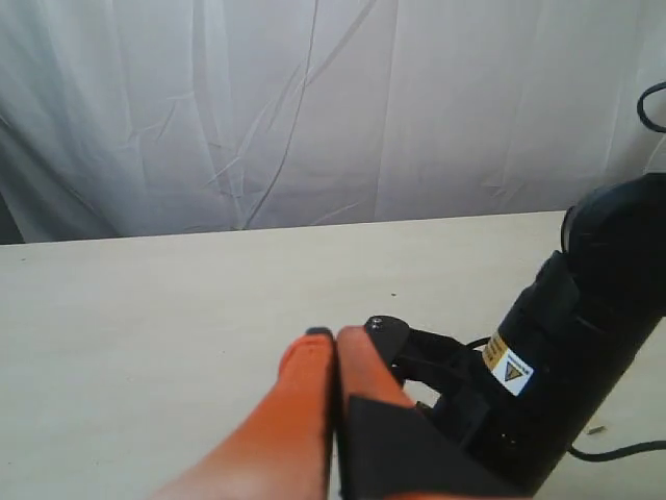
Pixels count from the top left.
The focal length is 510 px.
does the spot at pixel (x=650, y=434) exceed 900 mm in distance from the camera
No.
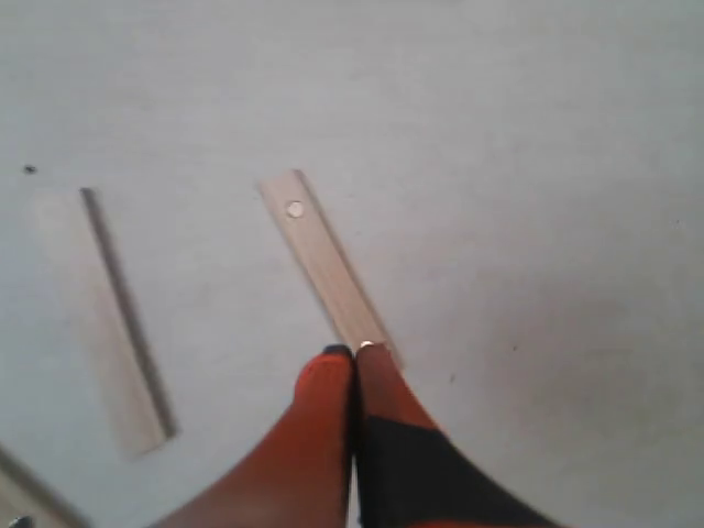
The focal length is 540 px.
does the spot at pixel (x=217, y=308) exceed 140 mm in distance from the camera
Yes.
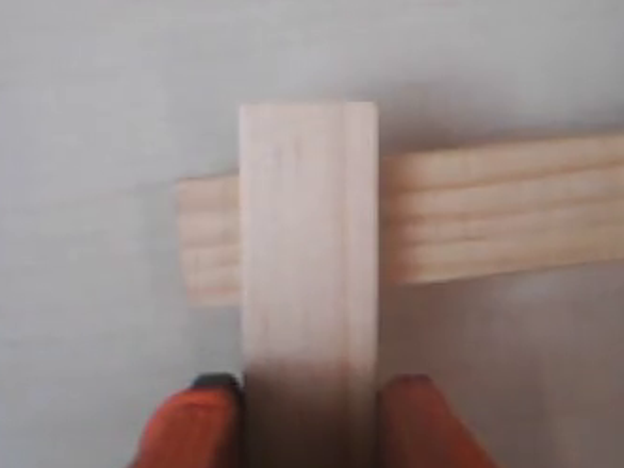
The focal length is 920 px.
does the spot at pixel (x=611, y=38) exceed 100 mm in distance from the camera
Yes.
